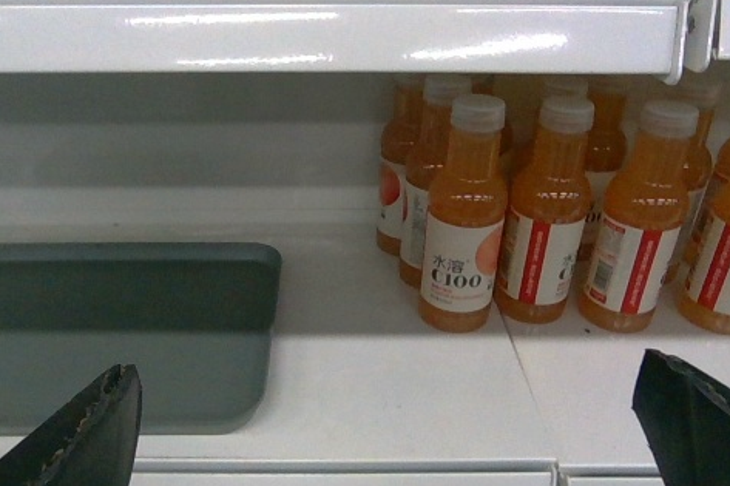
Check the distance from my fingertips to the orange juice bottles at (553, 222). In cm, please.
42.2 cm
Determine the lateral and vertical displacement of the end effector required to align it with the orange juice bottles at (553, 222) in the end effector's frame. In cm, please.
15.9 cm to the right, then 16.3 cm down
